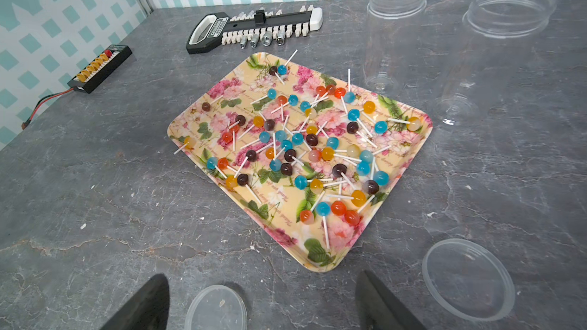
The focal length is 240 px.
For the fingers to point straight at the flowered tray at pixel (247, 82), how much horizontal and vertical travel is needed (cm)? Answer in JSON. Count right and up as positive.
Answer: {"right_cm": -2.4, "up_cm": 1.5}
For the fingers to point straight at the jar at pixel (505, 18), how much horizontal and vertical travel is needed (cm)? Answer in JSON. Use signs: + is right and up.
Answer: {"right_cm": 19.7, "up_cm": 9.7}
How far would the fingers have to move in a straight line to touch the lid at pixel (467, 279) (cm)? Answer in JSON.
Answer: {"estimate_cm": 19.7}
